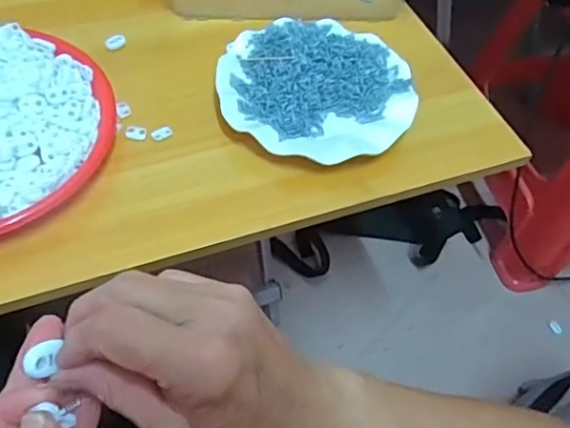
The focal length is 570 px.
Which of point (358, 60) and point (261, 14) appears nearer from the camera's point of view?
point (358, 60)

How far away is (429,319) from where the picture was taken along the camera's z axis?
3.310 ft

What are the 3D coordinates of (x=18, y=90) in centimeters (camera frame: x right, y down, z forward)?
(-22.7, -10.6, 47.2)

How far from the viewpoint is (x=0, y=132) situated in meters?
0.449

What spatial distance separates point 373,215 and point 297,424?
0.773m

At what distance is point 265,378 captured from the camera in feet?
0.766

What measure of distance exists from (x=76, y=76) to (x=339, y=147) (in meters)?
0.243

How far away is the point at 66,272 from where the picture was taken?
47.9 centimetres

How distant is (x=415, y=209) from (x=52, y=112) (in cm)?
67.0

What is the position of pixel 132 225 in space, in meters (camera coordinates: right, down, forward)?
(-0.136, 0.010, 0.499)

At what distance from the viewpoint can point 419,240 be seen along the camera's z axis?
1008mm

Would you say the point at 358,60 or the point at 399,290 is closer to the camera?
the point at 358,60

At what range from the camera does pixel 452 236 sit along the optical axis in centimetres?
104.2

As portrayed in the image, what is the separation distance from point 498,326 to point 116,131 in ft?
2.581

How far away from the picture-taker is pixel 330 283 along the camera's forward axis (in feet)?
3.113

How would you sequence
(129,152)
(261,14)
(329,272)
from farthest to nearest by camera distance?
(329,272) → (261,14) → (129,152)

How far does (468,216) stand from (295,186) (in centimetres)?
62.9

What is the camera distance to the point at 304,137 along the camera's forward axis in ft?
1.663

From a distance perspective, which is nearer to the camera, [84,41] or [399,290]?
[84,41]

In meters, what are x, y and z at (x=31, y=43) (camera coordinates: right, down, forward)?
(-0.231, -0.155, 0.503)

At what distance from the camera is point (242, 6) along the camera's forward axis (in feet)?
2.052

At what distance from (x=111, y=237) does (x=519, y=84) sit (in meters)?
0.720

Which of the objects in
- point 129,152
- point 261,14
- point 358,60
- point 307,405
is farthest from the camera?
point 261,14
